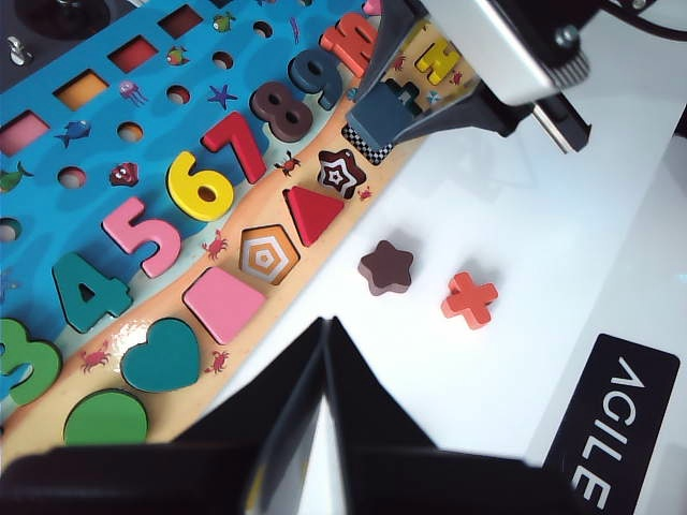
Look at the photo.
### The point at (154, 302) is how far from the camera in centimetres?
27.9 centimeters, roughly.

### Distance from camera: which is greater, the point at (360, 341) or the point at (632, 57)?
My answer is the point at (632, 57).

### Compute the norm of the vector from the point at (154, 302) to the point at (110, 33). (in centimetres)
Just about 17.7 centimeters.

### How far back from the lens is the point at (142, 307) in centimetres?
Its depth is about 27.6 centimeters.

### Report the depth value at the point at (110, 33). (in centimetres)
I'd estimate 31.2 centimeters.

### How far into the scene is the point at (220, 329), counting from the camera in centimetres?
28.5 centimeters, roughly.

### the depth at the point at (62, 48) in centimetres?
About 30.9 centimeters.

